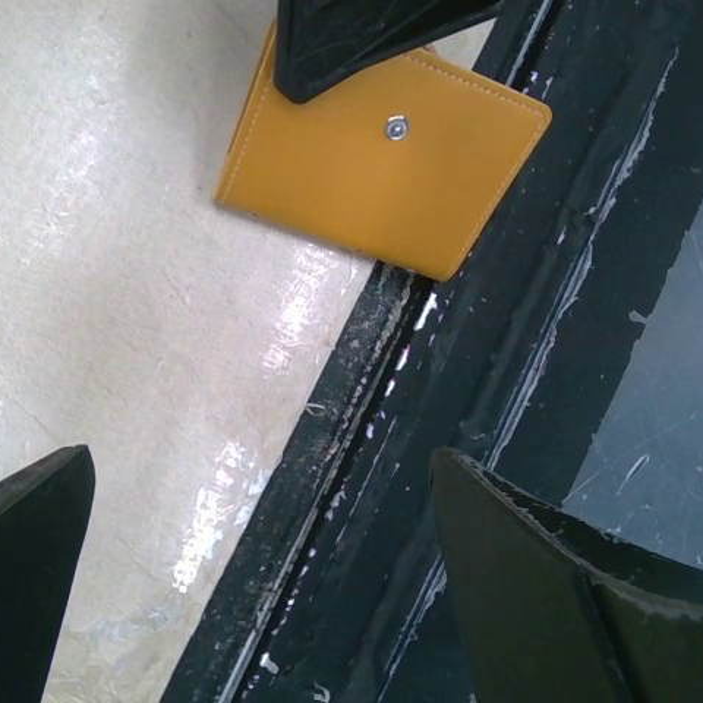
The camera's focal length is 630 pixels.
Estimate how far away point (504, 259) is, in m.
0.283
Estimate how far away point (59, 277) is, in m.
0.233
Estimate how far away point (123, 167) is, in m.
0.235
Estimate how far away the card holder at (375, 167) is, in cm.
23.8
